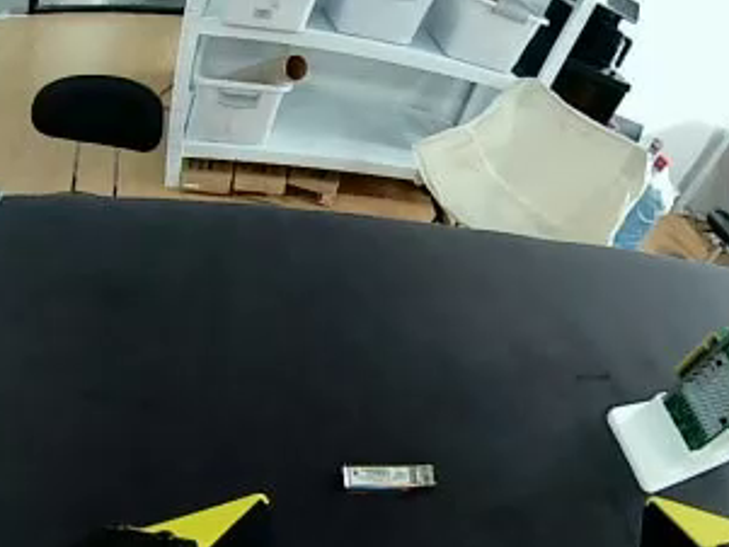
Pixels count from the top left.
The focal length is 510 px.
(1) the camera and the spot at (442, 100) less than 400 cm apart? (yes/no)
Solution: yes
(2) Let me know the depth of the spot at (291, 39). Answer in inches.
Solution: about 51.5 in
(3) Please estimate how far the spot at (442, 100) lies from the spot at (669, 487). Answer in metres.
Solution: about 1.945 m
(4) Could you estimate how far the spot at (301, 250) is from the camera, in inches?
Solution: about 16.1 in
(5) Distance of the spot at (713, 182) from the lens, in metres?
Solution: about 2.600 m
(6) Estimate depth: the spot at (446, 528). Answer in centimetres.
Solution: about 27.2 cm
